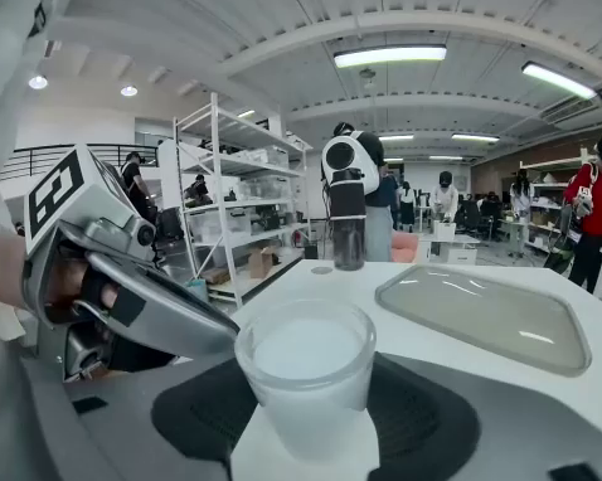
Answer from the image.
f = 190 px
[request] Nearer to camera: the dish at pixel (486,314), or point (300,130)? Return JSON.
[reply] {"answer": "dish at pixel (486,314)"}
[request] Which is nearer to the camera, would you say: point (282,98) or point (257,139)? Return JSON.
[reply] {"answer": "point (257,139)"}
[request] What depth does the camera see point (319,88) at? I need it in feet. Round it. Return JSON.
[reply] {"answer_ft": 9}
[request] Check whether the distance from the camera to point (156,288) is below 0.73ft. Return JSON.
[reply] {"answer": true}
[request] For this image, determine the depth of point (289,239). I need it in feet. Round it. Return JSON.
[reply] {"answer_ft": 12}
